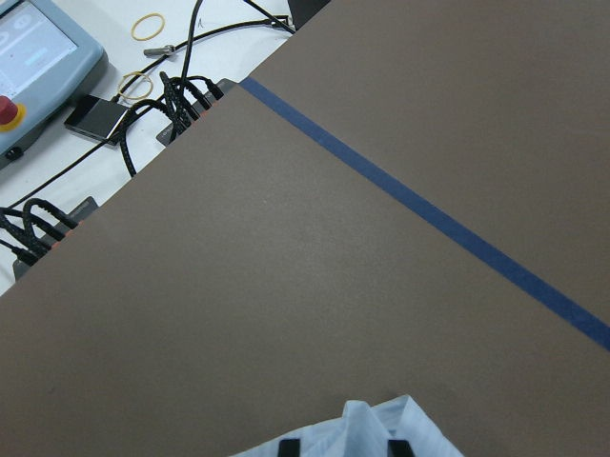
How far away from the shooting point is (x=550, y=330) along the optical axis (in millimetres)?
204

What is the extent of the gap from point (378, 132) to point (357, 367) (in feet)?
0.466

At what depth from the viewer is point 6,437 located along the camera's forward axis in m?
0.238

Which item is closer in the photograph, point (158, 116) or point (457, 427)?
point (457, 427)

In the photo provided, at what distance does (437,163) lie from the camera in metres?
0.256

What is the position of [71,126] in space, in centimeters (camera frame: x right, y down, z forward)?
(-25.2, -10.9, 47.3)

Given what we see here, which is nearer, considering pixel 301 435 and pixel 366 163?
pixel 301 435

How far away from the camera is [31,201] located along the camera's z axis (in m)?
0.341

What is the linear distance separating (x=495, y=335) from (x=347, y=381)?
0.240 ft

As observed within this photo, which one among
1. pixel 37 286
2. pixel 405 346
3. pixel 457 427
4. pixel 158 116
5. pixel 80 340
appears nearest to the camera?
pixel 457 427

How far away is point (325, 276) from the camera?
23.9 centimetres

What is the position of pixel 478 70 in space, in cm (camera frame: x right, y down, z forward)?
(10.9, -9.9, 27.9)

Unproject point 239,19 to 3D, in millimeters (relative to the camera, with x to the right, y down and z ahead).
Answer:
(-77, -243, 514)

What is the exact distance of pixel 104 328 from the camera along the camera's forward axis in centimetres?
25.4

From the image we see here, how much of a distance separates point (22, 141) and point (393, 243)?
435mm

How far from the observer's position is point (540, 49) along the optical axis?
27.6 cm

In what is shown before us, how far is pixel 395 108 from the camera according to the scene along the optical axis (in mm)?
280

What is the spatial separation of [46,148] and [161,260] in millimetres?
310

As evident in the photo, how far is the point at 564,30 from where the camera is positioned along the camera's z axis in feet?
0.913

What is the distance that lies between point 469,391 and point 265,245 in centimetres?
13.0

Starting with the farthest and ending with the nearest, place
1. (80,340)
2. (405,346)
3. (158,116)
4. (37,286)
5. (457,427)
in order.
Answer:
1. (158,116)
2. (37,286)
3. (80,340)
4. (405,346)
5. (457,427)

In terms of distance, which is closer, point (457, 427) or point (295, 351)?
point (457, 427)

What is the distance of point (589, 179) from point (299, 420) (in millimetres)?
194
